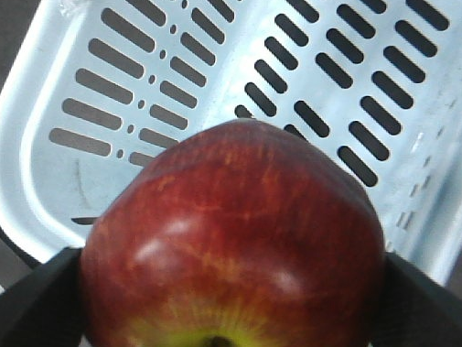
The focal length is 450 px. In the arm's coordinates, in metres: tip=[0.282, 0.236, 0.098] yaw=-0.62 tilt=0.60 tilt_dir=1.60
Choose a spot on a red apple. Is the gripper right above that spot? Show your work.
Red apple: at (232, 257)
Going straight down, the gripper lands at: (235, 287)
Error right in the image ≈ 0.010 m
Error up in the image ≈ 0.010 m
Image right, in the arm's axes = (cos(yaw), sin(yaw)) = (cos(-0.62), sin(-0.62)) = (0.814, -0.581)
Image up, in the arm's axes = (-sin(yaw), cos(yaw)) = (0.581, 0.814)
Move = error right × image right + error up × image up = 0.010 × (0.814, -0.581) + 0.010 × (0.581, 0.814) = (0.014, 0.002) m
New position = tip + move = (0.282, 0.236) + (0.014, 0.002) = (0.296, 0.238) m
Length of the move = √(0.014² + 0.002²) = 0.014 m
Lined up (within 0.02 m)? 0.014 < 0.02, so yes
